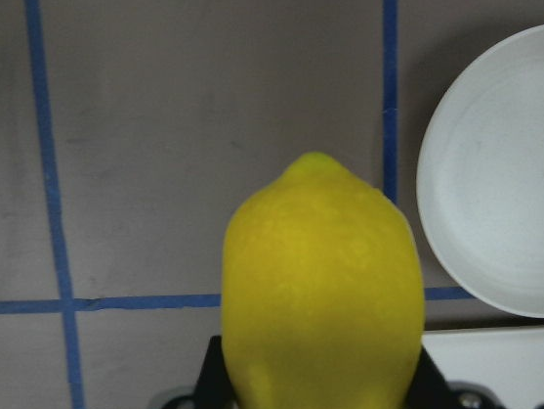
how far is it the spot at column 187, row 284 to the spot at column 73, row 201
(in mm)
approximately 100 mm
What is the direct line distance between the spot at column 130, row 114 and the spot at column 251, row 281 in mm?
approximately 223 mm
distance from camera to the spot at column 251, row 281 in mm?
approximately 127 mm
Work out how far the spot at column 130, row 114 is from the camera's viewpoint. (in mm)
approximately 313 mm
